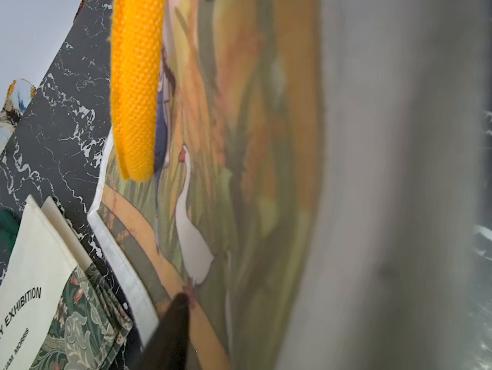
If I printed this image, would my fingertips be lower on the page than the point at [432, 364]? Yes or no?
No.
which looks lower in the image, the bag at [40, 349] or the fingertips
In the image, the bag at [40, 349] appears lower than the fingertips.
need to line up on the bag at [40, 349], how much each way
Approximately 24.2 centimeters to the left and 27.0 centimeters down.
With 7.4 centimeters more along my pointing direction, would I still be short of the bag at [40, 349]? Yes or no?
yes
